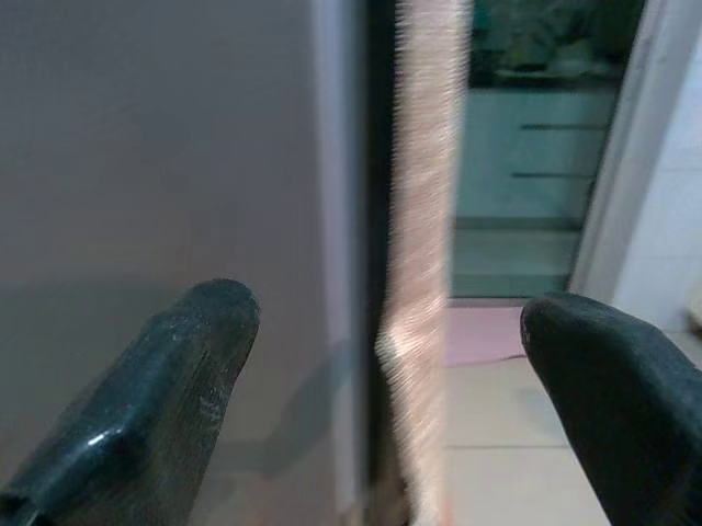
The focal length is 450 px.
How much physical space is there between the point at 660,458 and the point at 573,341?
26mm

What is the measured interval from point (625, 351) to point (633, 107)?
132.6 cm

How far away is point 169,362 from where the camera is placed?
63 millimetres

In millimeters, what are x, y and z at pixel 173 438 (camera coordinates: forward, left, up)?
(66, 26, -25)

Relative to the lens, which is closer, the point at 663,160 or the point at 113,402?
the point at 113,402

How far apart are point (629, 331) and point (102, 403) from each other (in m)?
0.076

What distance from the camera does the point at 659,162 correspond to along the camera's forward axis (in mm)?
1126

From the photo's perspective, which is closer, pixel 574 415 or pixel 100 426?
pixel 100 426

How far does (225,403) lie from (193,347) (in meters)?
0.017

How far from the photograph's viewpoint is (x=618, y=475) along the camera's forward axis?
6.6 cm

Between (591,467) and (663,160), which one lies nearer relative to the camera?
(591,467)

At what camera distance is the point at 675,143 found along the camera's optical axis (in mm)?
1101

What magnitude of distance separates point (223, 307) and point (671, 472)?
7.5 cm

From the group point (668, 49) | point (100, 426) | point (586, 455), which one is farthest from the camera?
point (668, 49)

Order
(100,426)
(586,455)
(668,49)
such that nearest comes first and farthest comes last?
(100,426) → (586,455) → (668,49)

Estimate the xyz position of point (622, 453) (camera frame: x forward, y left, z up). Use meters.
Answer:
(0.066, -0.039, -0.028)

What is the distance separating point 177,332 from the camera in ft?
0.231

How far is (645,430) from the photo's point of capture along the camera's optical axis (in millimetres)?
62

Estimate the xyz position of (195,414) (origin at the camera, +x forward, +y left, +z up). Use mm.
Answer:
(70, 24, -23)

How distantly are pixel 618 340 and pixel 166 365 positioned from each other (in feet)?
0.224

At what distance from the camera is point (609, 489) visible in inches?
2.71

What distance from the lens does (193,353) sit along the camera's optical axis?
0.068m

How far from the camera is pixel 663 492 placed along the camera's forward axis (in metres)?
0.058
